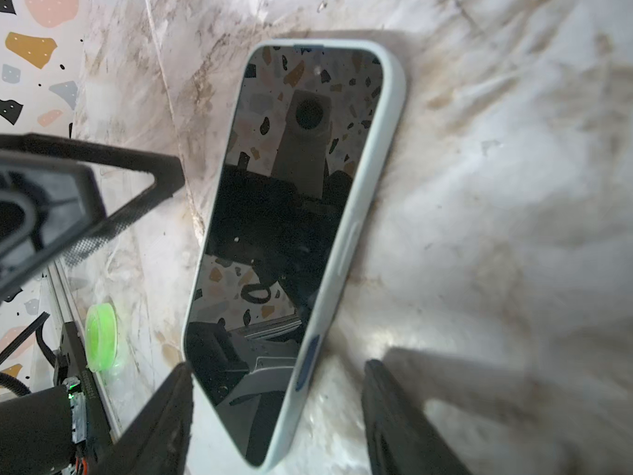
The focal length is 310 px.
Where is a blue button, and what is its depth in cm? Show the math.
Location: (315, 342)
Edges: (299, 390), (316, 335)
Span in pixels = √((316 − 299)² + (390 − 335)²) = 58 px
Real span ≈ 2.0 cm
Distance from the camera = focal length × real span / span in pixels = 310 × 2.0 / 58 = 10.7 cm
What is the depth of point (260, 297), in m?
0.12
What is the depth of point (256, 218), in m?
0.13
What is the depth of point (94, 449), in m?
0.25
